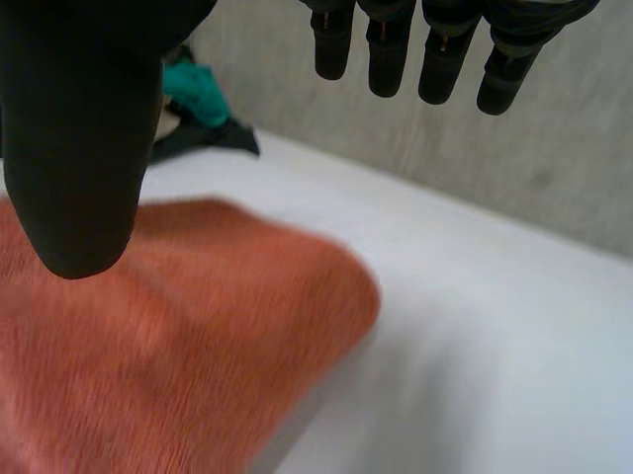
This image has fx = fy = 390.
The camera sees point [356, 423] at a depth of 21.1 cm.
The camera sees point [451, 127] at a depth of 60.8 cm.
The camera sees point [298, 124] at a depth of 77.5 cm.
